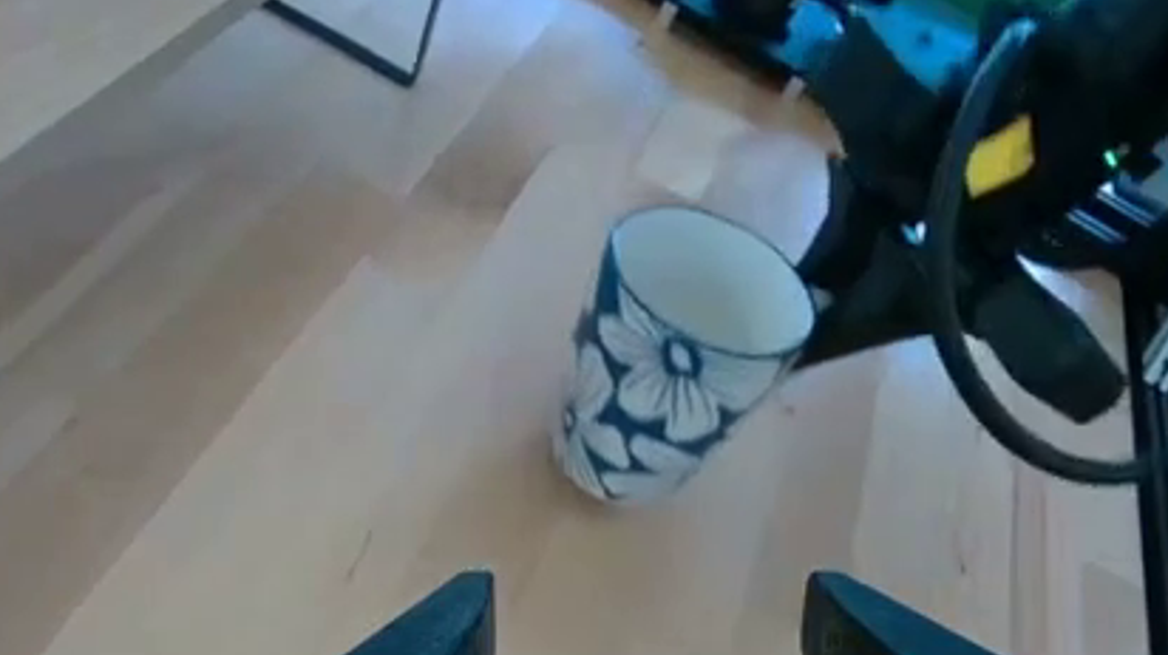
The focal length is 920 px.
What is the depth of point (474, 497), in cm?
40.2
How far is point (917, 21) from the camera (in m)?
0.315
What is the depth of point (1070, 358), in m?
0.291
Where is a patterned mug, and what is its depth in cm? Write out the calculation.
Pixel: (656, 406)
Opposite edges: (629, 500), (732, 224)
Size in the image = sqrt((732 - 629)**2 + (500 - 224)**2) = 295 px
Real size ~ 12.5 cm
Depth = focal length * real size / size in the image = 920 * 12.5 / 295 = 39.0 cm
